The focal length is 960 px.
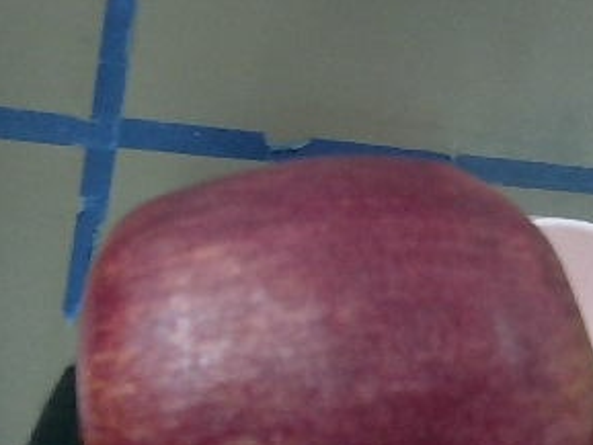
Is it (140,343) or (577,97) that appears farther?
(577,97)

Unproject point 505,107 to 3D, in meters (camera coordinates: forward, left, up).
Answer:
(0.351, -0.076, 0.042)

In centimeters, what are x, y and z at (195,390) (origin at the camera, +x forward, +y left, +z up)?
(10.9, 1.1, -1.9)

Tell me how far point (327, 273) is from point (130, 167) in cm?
20.9

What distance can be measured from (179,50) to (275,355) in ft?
0.70

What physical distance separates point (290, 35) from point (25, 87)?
0.09m

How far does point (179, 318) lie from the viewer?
11.3cm

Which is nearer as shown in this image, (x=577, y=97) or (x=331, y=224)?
(x=331, y=224)

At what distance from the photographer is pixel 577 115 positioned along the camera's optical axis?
1.187 ft

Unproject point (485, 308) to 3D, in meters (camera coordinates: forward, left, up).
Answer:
(0.114, -0.022, -0.010)

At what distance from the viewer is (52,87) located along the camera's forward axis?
0.974 feet

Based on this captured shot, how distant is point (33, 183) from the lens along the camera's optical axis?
303mm

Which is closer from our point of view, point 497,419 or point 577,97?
point 497,419

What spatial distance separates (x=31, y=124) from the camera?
0.30 meters

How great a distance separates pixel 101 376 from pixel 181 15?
20.7 cm

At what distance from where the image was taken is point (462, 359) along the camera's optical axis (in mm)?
110

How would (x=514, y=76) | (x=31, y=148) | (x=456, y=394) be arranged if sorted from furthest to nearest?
(x=514, y=76)
(x=31, y=148)
(x=456, y=394)

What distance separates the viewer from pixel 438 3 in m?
0.33

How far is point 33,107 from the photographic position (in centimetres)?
29.7

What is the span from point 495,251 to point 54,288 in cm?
22.1

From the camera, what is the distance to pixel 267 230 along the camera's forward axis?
11.8 cm

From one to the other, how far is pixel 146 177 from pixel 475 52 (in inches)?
4.91

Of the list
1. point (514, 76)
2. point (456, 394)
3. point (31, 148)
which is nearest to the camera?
point (456, 394)
